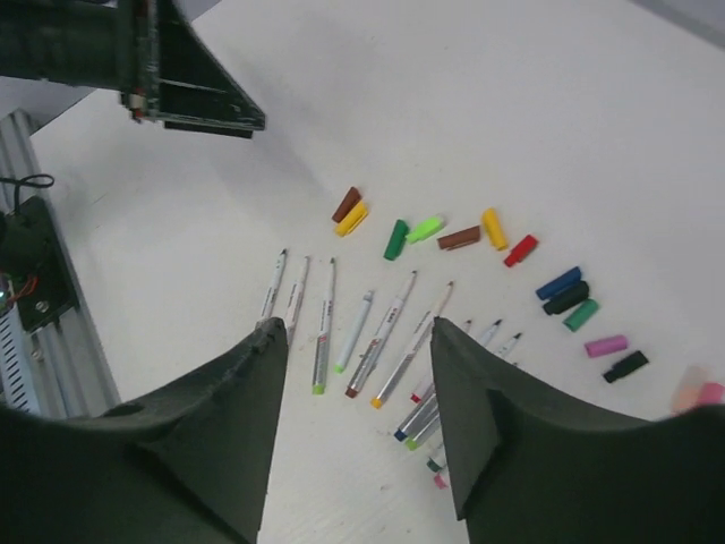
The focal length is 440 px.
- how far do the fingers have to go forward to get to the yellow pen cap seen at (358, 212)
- 0.260 meters
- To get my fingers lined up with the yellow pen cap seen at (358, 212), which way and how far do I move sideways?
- Left 0.005 meters
